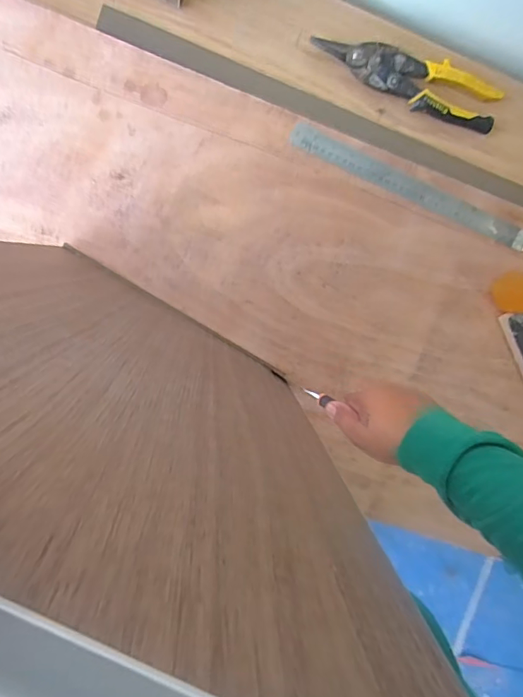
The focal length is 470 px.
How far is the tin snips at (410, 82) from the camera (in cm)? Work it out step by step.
Edge pixels: (309, 39), (497, 101)
Physical span ≈ 24.2 cm
Span in the image = √((497 − 309)² + (101 − 39)²) = 198 px
Depth = focal length × physical span ÷ span in the image = 470 × 24.2 ÷ 198 = 57.4 cm
